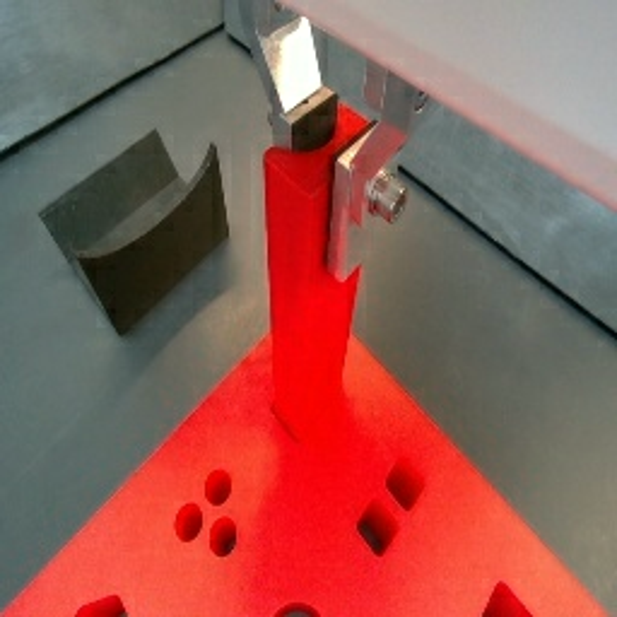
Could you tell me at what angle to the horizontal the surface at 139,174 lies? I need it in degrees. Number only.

56

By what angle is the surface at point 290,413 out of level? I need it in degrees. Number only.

84

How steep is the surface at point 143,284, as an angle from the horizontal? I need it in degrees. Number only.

90

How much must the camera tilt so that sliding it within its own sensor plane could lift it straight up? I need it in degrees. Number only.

55

